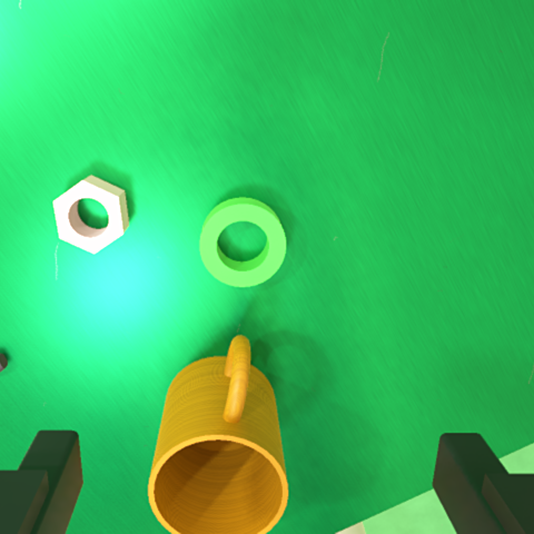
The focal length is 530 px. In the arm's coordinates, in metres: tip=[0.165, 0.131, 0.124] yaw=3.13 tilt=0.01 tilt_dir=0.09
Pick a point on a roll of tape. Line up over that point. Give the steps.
Roll of tape: at (249, 267)
Going straight down, the gripper lands at: (242, 247)
Error right in the picture ≈ 0.004 m
Error up in the picture ≈ -0.009 m
Picture right, in the arm's axes = (cos(yaw), sin(yaw)) = (cos(3.13), sin(3.13)) = (-1.000, 0.012)
Picture up, in the arm's axes = (-sin(yaw), cos(yaw)) = (-0.012, -1.000)
Move = error right * picture right + error up * picture up = 0.004 * (-1.000, 0.012) + (-0.009) * (-0.012, -1.000) = (-0.004, 0.009) m
Target = tip + move = (0.165, 0.131) + (-0.004, 0.009) = (0.161, 0.140) m
Distance to move = sqrt((-0.004)^2 + 0.009^2) = 0.010 m
Lined up to begin with (within 0.02 m)? 0.010 < 0.02, so yes
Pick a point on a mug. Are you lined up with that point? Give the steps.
Mug: at (219, 468)
Going straight down, the gripper lands at: (242, 247)
Error right in the picture ≈ -0.013 m
Error up in the picture ≈ -0.154 m
Picture right, in the arm's axes = (cos(yaw), sin(yaw)) = (cos(3.13), sin(3.13)) = (-1.000, 0.012)
Picture up, in the arm's axes = (-sin(yaw), cos(yaw)) = (-0.012, -1.000)
Move = error right * picture right + error up * picture up = -0.013 * (-1.000, 0.012) + (-0.154) * (-0.012, -1.000) = (0.015, 0.154) m
Target = tip + move = (0.165, 0.131) + (0.015, 0.154) = (0.180, 0.285) m
Distance to move = sqrt(0.015^2 + 0.154^2) = 0.155 m
Lined up (within 0.02 m)? 0.155 >= 0.02, so no
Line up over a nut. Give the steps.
Nut: at (81, 230)
Going straight down, the gripper lands at: (242, 247)
Error right in the picture ≈ -0.099 m
Error up in the picture ≈ 0.013 m
Picture right, in the arm's axes = (cos(yaw), sin(yaw)) = (cos(3.13), sin(3.13)) = (-1.000, 0.012)
Picture up, in the arm's axes = (-sin(yaw), cos(yaw)) = (-0.012, -1.000)
Move = error right * picture right + error up * picture up = -0.099 * (-1.000, 0.012) + 0.013 * (-0.012, -1.000) = (0.099, -0.014) m
Target = tip + move = (0.165, 0.131) + (0.099, -0.014) = (0.264, 0.117) m
Distance to move = sqrt(0.099^2 + (-0.014)^2) = 0.100 m
Lined up to begin with (within 0.02 m)? 0.100 >= 0.02, so no
